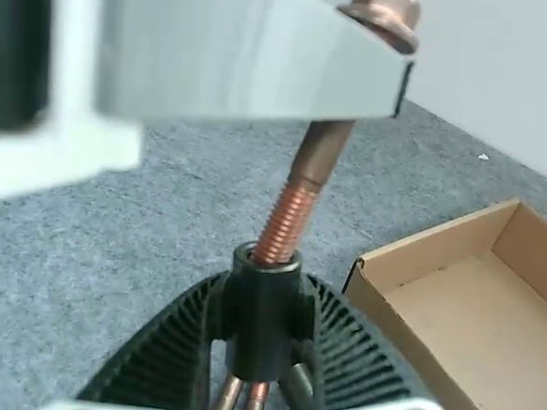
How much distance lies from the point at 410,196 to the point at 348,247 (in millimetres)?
95

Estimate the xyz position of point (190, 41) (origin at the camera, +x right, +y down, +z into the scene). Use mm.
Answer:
(-12, -23, 61)

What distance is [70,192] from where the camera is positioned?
0.314 metres

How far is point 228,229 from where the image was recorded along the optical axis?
0.310 meters

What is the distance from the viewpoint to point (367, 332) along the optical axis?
9.6 cm

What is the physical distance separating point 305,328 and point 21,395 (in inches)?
6.69

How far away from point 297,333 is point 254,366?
0.015 m

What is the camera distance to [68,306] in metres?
0.247

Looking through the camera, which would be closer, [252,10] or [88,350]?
[252,10]

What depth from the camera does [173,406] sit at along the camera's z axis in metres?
0.078

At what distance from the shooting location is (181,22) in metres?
0.059

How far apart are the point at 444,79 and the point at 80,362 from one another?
44.1 cm

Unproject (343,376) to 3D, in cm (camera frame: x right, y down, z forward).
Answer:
(1.4, 3.4, 8.4)

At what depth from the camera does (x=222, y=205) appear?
32.7cm

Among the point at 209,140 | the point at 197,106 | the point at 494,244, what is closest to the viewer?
the point at 197,106

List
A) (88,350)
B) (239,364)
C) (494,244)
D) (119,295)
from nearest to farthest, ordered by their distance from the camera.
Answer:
(239,364) → (88,350) → (119,295) → (494,244)

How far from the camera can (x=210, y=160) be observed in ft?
1.203

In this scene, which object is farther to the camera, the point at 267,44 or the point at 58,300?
the point at 58,300

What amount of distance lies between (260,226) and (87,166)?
10.09 inches

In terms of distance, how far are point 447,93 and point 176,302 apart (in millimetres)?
453

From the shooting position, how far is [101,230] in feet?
0.957

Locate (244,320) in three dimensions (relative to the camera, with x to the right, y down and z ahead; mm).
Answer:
(-8, 31, 115)
